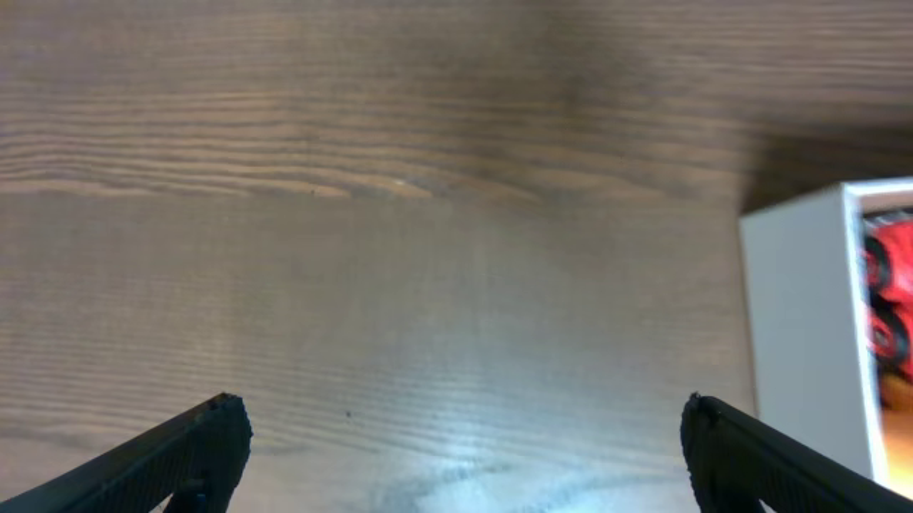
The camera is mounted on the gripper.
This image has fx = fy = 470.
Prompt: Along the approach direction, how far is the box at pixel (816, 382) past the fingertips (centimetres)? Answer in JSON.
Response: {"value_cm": 10.9}

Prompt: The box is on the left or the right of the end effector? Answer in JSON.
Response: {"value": "right"}

